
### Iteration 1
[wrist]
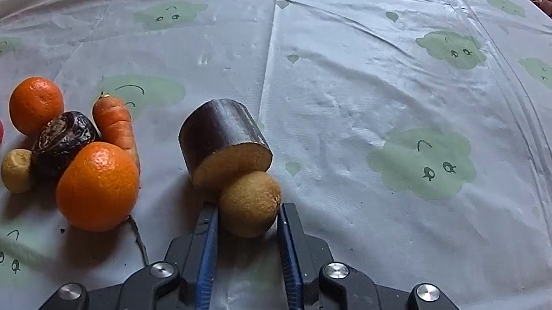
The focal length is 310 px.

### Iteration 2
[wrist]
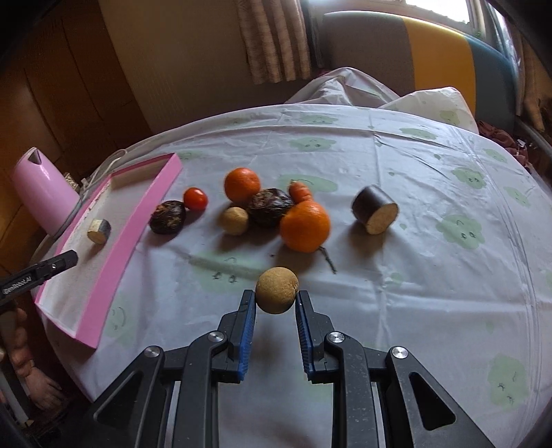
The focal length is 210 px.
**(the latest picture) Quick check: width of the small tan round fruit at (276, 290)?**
2.3 cm

